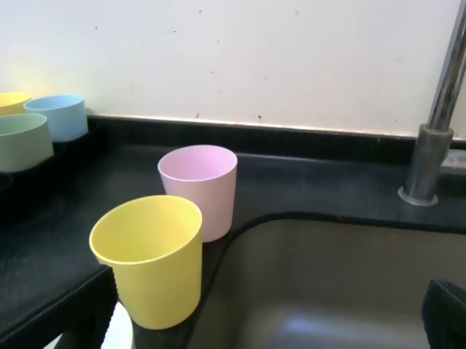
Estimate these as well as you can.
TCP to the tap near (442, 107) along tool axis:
28 centimeters
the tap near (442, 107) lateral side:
right
